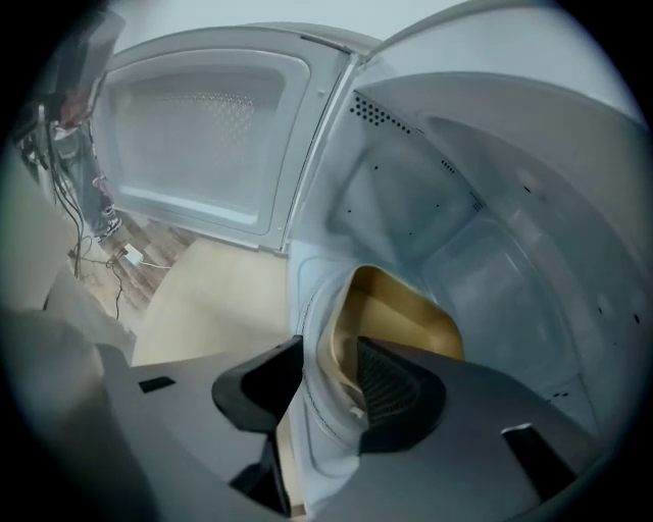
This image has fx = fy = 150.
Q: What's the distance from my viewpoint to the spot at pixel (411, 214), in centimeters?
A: About 20.9cm
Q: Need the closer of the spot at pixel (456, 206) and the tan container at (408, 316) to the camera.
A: The tan container at (408, 316)
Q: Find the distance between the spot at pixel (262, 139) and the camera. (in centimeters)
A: About 11.8cm
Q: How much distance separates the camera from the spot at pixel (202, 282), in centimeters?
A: About 16.5cm
